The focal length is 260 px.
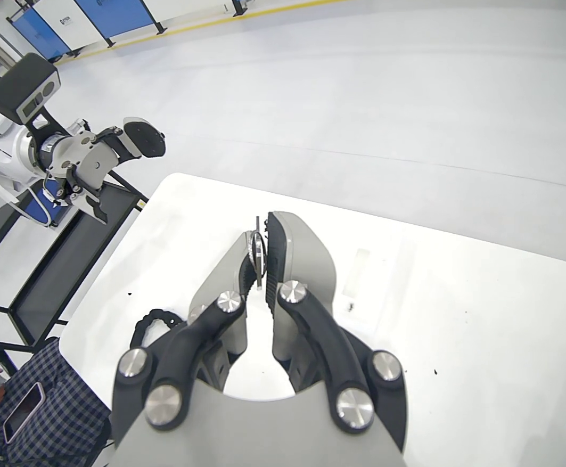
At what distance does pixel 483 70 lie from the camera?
144.1 cm

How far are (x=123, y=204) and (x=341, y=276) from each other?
107.2cm

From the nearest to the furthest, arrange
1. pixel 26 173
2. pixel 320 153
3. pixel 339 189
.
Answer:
1. pixel 26 173
2. pixel 339 189
3. pixel 320 153

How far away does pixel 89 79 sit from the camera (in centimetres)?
330.3

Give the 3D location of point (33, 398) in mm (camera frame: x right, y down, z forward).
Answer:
(-694, 461, 607)

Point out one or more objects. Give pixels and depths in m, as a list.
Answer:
- key [257,252]: 0.112 m

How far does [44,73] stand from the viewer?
0.756 feet

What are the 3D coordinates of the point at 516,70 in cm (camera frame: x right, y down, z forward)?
(133.9, -92.9, 137.1)

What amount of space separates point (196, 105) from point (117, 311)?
6.659 feet

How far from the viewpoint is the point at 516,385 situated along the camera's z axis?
36.0 cm

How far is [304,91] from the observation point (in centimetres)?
179.5

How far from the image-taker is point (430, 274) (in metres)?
0.463

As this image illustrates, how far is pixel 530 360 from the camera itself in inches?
14.55

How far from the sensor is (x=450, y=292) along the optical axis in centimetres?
44.2

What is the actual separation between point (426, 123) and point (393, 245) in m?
1.237

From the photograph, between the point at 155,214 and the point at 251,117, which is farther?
the point at 251,117

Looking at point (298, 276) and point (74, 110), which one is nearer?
point (298, 276)

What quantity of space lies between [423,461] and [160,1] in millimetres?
4372
